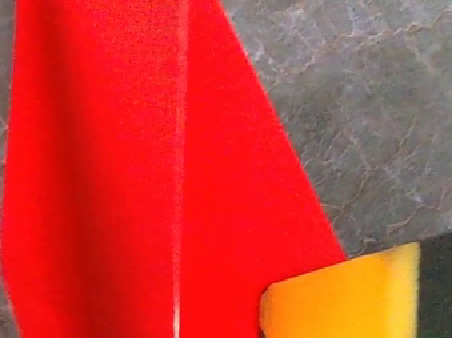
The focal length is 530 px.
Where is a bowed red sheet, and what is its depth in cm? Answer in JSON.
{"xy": [160, 201], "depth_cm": 12.7}
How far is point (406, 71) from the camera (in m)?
0.174
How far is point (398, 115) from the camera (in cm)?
17.1
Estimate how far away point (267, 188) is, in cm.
14.4
